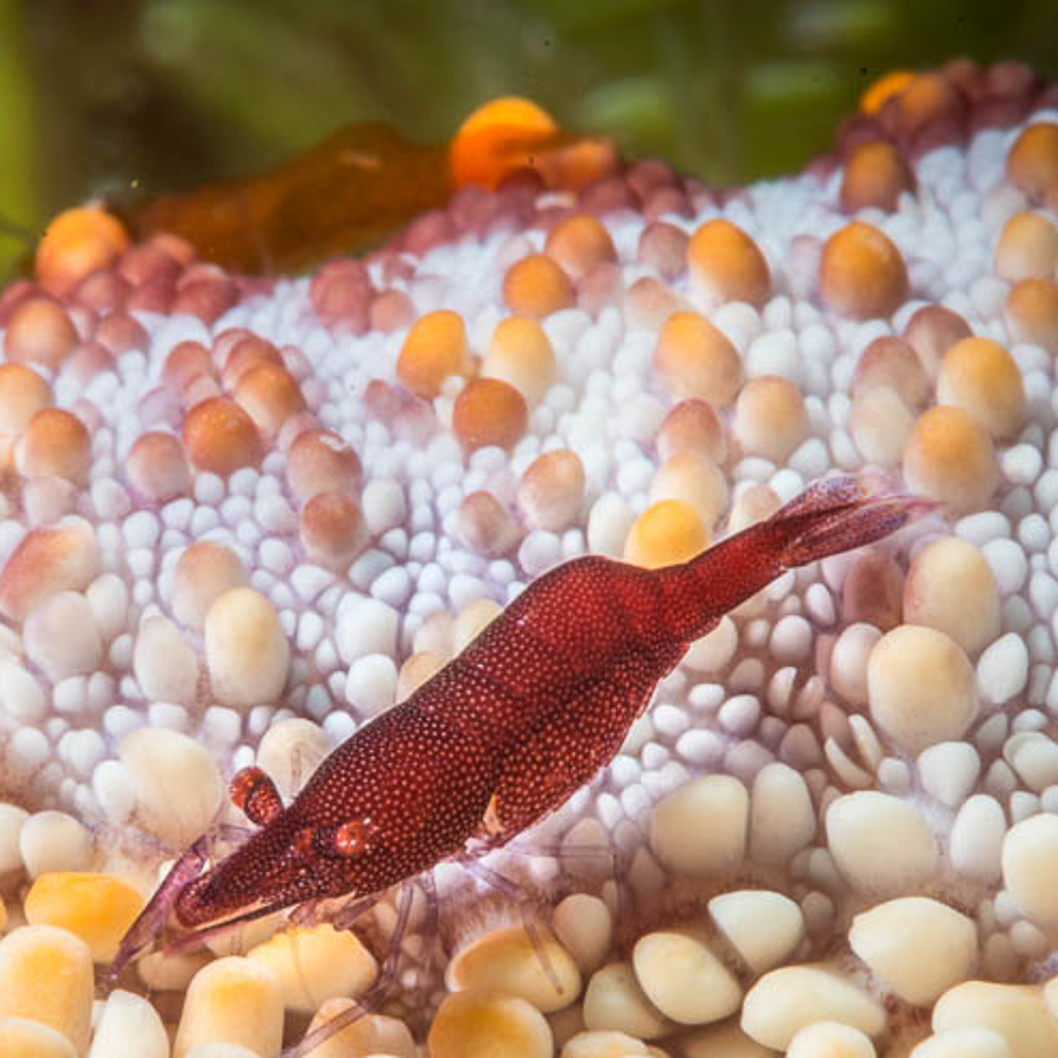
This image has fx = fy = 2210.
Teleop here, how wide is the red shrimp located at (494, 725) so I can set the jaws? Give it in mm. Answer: That'd be about 4 millimetres.
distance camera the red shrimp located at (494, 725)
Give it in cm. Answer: About 4.8 centimetres.
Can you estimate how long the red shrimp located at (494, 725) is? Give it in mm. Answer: 20 millimetres, roughly.
